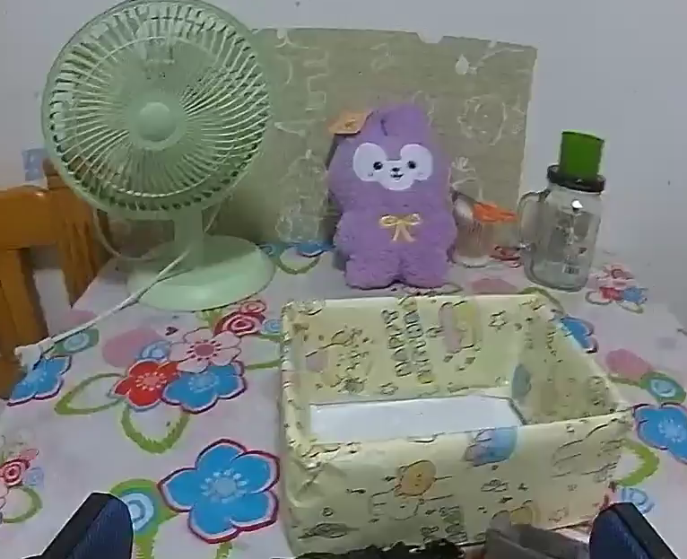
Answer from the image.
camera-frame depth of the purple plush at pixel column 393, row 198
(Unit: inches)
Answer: Depth: 24.0 inches.
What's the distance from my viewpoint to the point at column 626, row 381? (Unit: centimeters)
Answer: Maybe 46.9 centimeters.
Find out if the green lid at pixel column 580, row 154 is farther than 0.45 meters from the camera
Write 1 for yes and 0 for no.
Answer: 1
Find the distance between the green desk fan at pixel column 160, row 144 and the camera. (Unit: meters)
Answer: Somewhere near 0.456 meters.
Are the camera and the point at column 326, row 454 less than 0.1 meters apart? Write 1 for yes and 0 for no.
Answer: 0
